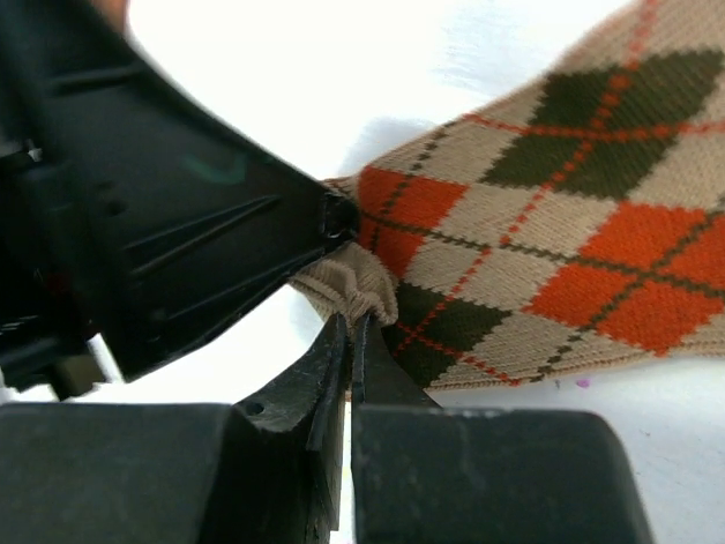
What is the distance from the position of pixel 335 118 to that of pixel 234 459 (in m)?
0.16

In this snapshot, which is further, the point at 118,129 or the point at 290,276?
the point at 290,276

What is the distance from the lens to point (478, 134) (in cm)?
13.0

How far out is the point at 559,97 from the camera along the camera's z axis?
0.382 feet

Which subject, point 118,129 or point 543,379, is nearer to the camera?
point 118,129

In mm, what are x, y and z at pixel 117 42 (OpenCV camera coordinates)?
(-46, -43, 85)

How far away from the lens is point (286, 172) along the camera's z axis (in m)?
0.13

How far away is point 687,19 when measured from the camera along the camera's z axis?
10.0 cm

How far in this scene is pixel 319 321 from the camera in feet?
0.58

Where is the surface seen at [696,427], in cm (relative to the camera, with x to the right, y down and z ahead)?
(7.7, 3.6, 10.2)

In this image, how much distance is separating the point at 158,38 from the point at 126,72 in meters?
0.22

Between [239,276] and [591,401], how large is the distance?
0.10 meters

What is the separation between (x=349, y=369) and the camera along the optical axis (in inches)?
4.14

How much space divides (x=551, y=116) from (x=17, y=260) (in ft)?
0.41

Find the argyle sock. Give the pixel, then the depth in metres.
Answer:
(546, 226), 0.120 metres

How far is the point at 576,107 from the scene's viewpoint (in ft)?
0.37

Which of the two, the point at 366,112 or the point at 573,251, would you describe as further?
the point at 366,112

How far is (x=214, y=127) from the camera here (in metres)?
0.11
